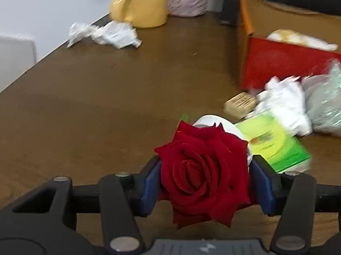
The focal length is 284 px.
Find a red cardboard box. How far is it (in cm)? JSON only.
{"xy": [298, 60], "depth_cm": 31.0}
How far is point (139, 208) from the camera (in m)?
0.095
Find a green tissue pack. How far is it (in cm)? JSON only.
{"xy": [273, 141], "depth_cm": 22.3}
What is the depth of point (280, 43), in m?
0.300
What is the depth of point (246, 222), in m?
0.183
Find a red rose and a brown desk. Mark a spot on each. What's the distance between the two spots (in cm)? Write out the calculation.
Red rose: at (204, 175), depth ≈ 12.2 cm
Brown desk: at (77, 111), depth ≈ 26.8 cm
Gap in the image plane ≈ 13.3 cm
Depth gap = 26.8 - 12.2 = 14.6 cm
Straight-line distance = √(gap in the image plane² + depth gap²) = √(13.3² + 14.6²) = 19.7 cm
